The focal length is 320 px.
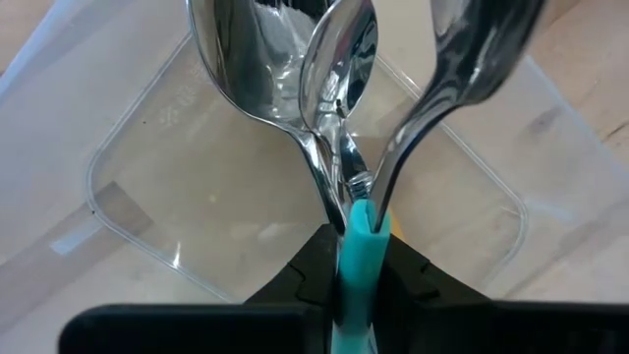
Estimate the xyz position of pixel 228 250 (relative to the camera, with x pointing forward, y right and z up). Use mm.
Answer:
(134, -37, -30)

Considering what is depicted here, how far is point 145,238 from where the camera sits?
0.13 metres

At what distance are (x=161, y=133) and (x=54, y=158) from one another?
0.04m

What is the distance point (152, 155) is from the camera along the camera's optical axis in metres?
0.12

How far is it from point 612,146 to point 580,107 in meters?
0.03

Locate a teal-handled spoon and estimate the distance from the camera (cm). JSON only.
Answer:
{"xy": [346, 88], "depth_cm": 10.2}

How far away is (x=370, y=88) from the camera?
0.13 m

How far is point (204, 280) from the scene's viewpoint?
136 millimetres

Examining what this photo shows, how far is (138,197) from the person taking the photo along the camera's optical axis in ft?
0.41

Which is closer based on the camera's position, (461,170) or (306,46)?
(306,46)

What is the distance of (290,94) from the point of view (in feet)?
0.33

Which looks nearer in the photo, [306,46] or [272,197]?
[306,46]

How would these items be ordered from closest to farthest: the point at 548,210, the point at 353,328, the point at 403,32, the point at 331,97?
1. the point at 353,328
2. the point at 331,97
3. the point at 403,32
4. the point at 548,210

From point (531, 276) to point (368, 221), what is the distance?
0.14 metres

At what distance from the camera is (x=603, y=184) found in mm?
157

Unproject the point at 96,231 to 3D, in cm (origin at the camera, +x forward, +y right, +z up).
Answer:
(12.4, -8.7, -2.0)

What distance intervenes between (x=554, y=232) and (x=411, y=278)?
0.14m

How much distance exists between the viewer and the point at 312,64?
0.10m
